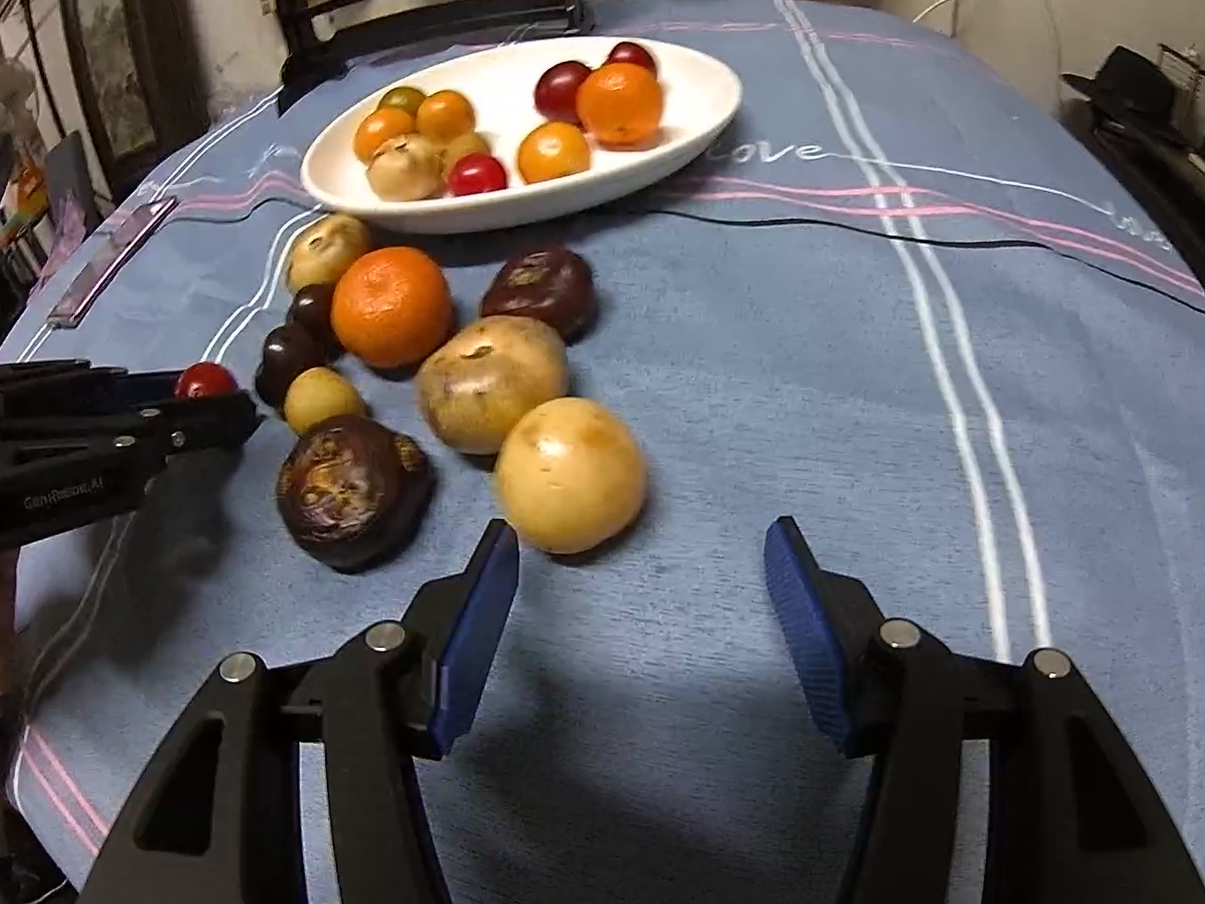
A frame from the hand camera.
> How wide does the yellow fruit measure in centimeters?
3.6
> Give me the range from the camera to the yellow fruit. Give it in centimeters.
11.7
